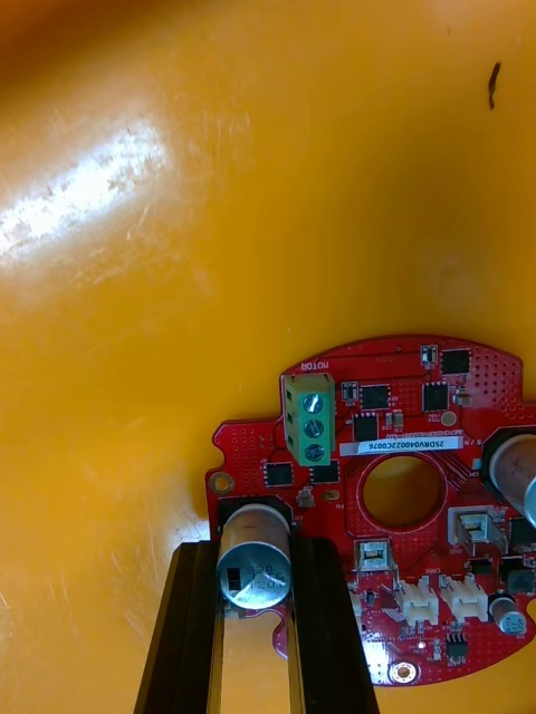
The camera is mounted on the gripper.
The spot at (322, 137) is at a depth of 9 centimetres.
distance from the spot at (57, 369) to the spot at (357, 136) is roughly 8 centimetres
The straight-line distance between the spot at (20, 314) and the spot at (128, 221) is 3 centimetres.
